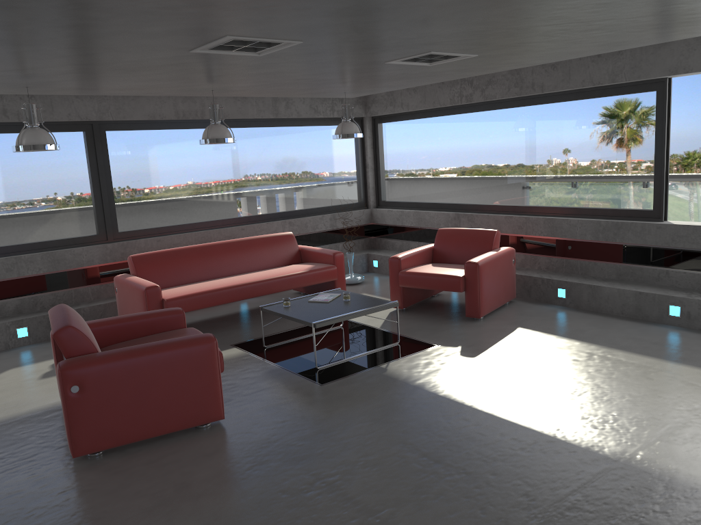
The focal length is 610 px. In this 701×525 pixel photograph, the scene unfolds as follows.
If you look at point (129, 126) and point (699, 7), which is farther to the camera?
point (129, 126)

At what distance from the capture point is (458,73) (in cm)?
633

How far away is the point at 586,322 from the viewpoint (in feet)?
20.8

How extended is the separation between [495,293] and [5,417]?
4.90 metres

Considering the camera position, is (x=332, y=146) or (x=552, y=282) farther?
(x=332, y=146)

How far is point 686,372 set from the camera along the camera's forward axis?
4.84 metres

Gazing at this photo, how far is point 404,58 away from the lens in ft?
16.6

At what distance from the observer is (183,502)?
3423 millimetres

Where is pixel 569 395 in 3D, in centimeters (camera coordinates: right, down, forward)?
(164, 100, 455)

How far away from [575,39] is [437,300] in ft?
12.4

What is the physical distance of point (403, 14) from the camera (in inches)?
135

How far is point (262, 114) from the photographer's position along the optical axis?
866 cm

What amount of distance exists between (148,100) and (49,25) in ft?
15.1

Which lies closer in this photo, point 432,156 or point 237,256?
point 237,256

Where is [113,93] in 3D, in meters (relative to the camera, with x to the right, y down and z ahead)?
(-2.45, -1.75, 6.30)

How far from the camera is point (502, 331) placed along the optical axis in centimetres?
622

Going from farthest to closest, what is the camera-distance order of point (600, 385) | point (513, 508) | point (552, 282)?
point (552, 282)
point (600, 385)
point (513, 508)

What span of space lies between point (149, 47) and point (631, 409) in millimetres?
4095

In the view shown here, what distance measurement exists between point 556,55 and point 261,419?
403cm

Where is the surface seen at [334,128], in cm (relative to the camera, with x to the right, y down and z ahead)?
(-26, -214, 964)

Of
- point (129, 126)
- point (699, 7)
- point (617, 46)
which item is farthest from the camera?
point (129, 126)

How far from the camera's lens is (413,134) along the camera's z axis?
931cm

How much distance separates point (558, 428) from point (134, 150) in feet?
20.0
